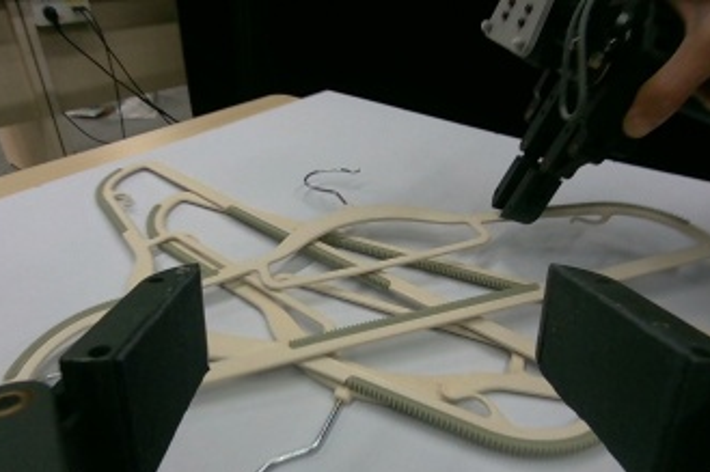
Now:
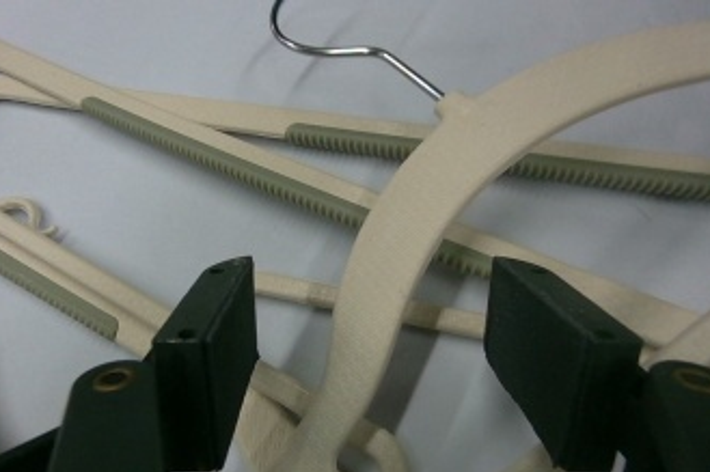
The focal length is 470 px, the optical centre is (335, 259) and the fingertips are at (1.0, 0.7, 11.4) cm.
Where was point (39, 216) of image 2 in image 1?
[197, 240]
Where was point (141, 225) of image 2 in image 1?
[242, 251]
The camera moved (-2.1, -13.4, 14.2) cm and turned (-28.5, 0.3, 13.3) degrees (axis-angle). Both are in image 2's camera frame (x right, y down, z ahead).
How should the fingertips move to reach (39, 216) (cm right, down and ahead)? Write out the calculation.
In image 1: (197, 240)
Lens distortion: small
With the camera's turn undone = (197, 240) rotated by (28.5, -0.3, -13.3) degrees = (144, 22)
Shift in y = 22 - 216 = -194 px
Pixels from centre = 22 - 259 = -237 px
Depth = (focal length * move down - pixels from centre * move ahead) / shift = (470 * (-13.4) - (-237) * 14.2) / (-194) = (-6298 - (-3365.4)) / (-194) = -2932.6 / (-194) = 15.1 cm
Right of the camera = (x - centre x) * depth / focal length = (39 - 335) * 15.1 / 470 = -9.5 cm
Down from the camera = (y - centre y) * depth / focal length = (216 - 259) * 15.1 / 470 = -1.4 cm
Offset = (right, down, depth) - fingertips = (-9.5, -1.4, 15.1) - (1.0, 0.7, 11.4) = (-10.5, -2.1, 3.7) cm
Between the fingers? no
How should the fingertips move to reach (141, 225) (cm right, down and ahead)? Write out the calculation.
In image 1: (242, 251)
Lens distortion: small
With the camera's turn undone = (242, 251) rotated by (28.5, -0.3, -13.3) degrees = (198, 23)
Shift in y = 23 - 225 = -202 px
Pixels from centre = 23 - 259 = -236 px
Depth = (focal length * move down - pixels from centre * move ahead) / shift = (470 * (-13.4) - (-236) * 14.2) / (-202) = (-6298 - (-3351.2)) / (-202) = -2946.8 / (-202) = 14.6 cm
Right of the camera = (x - centre x) * depth / focal length = (141 - 335) * 14.6 / 470 = -6.0 cm
Down from the camera = (y - centre y) * depth / focal length = (225 - 259) * 14.6 / 470 = -1.1 cm
Offset = (right, down, depth) - fingertips = (-6.0, -1.1, 14.6) - (1.0, 0.7, 11.4) = (-7.0, -1.8, 3.2) cm
Between the fingers? no
